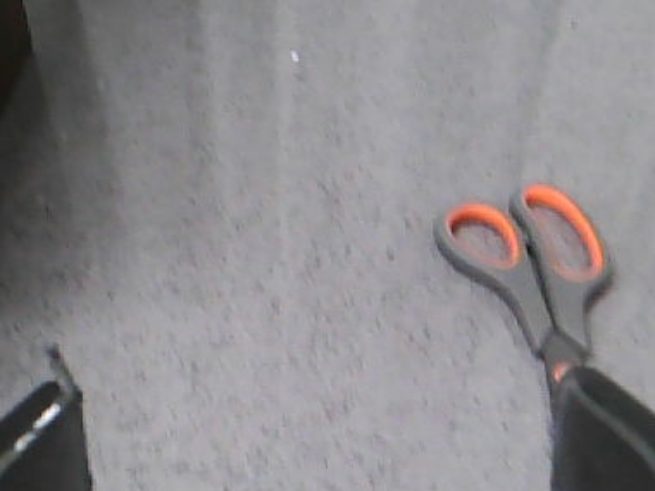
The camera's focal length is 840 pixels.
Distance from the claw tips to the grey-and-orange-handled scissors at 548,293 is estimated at 0.277 meters.
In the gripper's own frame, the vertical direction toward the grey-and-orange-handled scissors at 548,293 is down.
